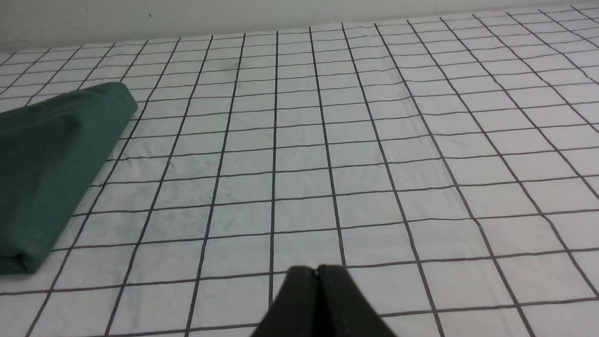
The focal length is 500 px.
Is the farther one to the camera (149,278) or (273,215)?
(273,215)

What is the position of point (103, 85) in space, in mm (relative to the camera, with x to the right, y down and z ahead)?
(-189, -80, 485)

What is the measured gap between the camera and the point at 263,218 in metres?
0.373

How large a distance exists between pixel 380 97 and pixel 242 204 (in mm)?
219

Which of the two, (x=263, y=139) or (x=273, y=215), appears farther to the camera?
(x=263, y=139)

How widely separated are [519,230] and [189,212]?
24.0 centimetres

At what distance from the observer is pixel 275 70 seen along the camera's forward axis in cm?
61.3

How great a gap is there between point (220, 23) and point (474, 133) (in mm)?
439

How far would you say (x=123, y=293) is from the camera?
320 mm

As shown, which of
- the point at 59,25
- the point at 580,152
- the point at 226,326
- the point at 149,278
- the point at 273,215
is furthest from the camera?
the point at 59,25

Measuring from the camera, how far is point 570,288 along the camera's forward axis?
29.9 centimetres

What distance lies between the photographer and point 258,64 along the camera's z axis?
635 mm

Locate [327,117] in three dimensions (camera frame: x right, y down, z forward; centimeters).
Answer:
(2.8, -5.1, 50.0)

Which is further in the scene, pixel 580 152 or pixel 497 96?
pixel 497 96

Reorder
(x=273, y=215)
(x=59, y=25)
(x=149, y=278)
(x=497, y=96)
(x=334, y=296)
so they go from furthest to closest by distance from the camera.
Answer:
1. (x=59, y=25)
2. (x=497, y=96)
3. (x=273, y=215)
4. (x=149, y=278)
5. (x=334, y=296)

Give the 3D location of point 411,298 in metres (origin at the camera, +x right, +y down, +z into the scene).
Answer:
(0.067, 0.078, 0.299)

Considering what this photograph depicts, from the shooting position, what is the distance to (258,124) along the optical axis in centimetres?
49.8

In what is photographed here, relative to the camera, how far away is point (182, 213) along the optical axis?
0.385 m

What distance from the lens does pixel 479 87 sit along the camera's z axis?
53.5cm

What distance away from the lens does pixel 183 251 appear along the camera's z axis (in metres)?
0.348

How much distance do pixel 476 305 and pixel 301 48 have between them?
1.499 ft

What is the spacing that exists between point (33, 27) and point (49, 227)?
0.499 meters

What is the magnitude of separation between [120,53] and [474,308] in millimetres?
587
